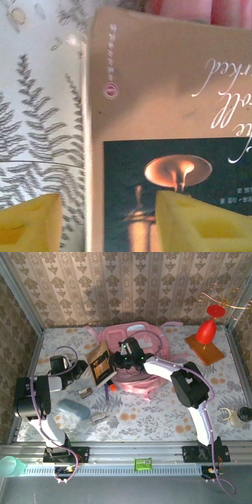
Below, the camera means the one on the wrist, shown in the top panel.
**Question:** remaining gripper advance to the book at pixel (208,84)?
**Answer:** Roughly 6.2 cm.

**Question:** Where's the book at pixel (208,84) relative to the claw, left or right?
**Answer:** Right.

